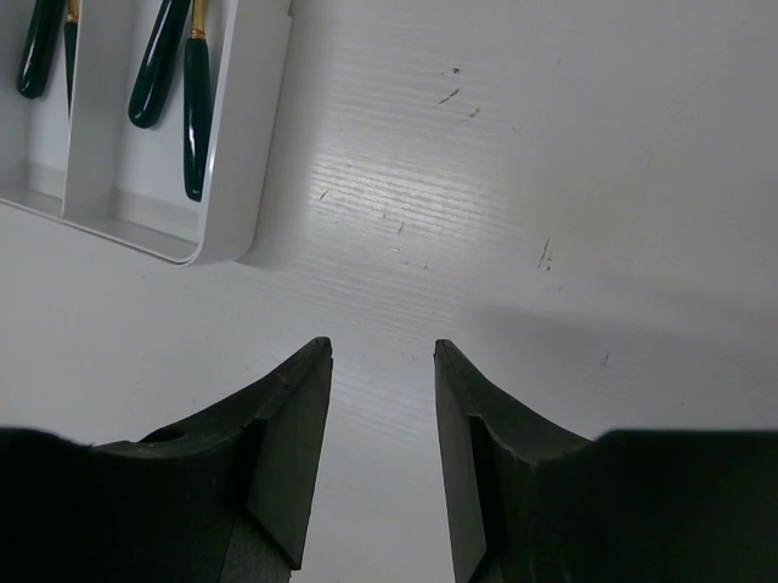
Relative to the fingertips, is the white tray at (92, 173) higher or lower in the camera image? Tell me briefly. In the camera image, the white tray at (92, 173) appears higher than the fingertips.
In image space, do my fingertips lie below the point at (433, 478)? No.
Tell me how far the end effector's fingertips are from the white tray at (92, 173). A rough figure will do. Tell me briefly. About 24 cm straight-line.
